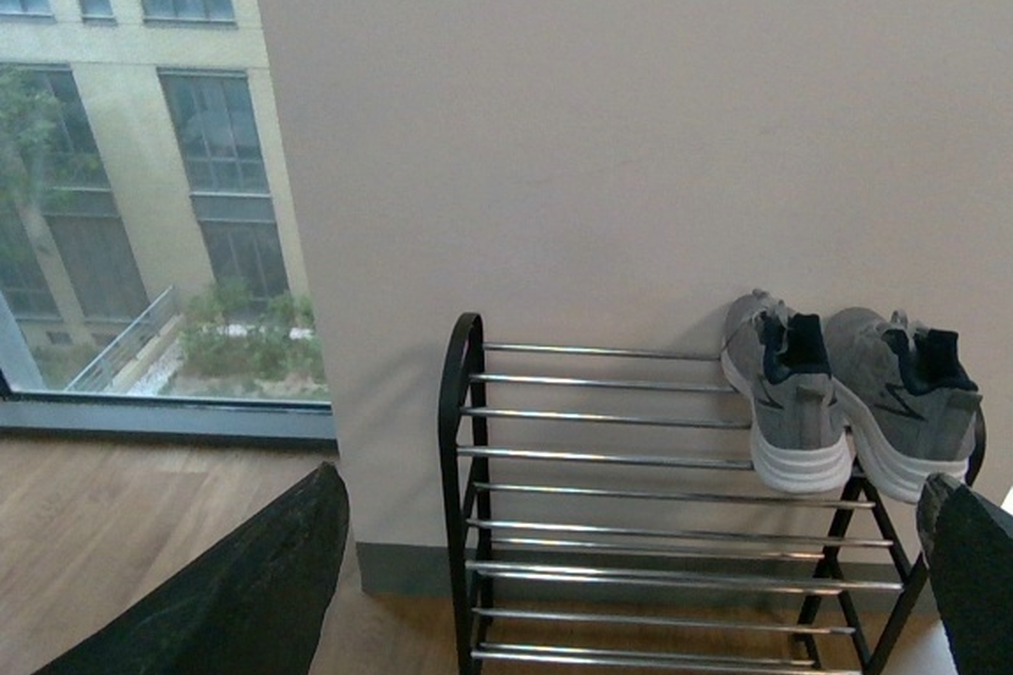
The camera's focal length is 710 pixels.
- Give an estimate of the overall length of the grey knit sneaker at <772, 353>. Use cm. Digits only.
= 20.6
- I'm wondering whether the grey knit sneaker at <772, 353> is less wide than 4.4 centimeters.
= nope
